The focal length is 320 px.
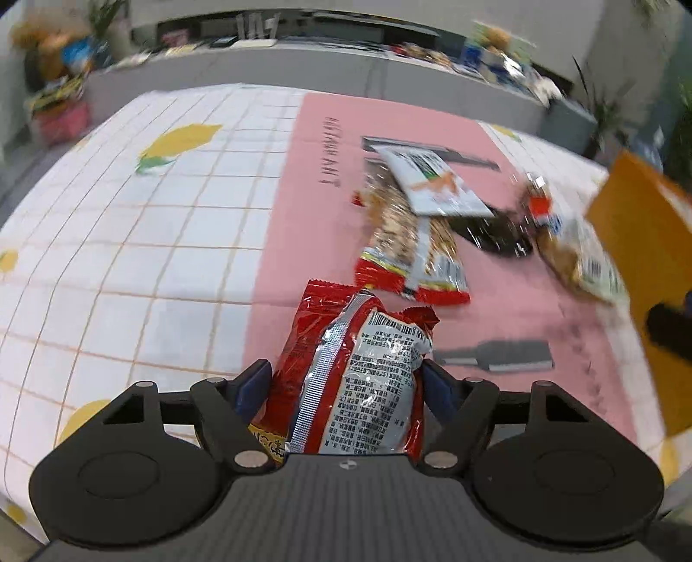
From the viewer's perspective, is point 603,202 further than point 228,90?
No

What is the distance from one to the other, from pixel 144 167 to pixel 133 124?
0.149 metres

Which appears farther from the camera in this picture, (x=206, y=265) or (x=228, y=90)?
(x=228, y=90)

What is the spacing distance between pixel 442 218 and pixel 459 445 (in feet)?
0.594

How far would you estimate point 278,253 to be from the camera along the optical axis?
0.226 m

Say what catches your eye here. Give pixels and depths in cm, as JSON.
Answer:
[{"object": "red snack packet", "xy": [359, 372], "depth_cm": 12.3}]

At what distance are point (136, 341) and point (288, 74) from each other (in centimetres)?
138.1

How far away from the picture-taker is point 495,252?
0.812 feet

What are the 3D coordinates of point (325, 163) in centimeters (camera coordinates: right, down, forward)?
(-2.1, -12.4, 30.2)

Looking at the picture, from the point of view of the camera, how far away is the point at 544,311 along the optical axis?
8.61 inches

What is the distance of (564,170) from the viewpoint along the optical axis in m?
0.412

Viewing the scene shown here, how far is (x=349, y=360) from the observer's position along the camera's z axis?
0.411 ft

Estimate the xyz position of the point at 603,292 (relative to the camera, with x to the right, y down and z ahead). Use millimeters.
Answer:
(212, 3, 206)

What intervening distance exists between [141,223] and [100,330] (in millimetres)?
103

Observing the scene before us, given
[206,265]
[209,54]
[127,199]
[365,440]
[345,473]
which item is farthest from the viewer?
[209,54]

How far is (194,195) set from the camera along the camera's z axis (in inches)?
10.02

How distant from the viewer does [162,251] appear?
215 millimetres

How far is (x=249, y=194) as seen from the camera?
261 mm
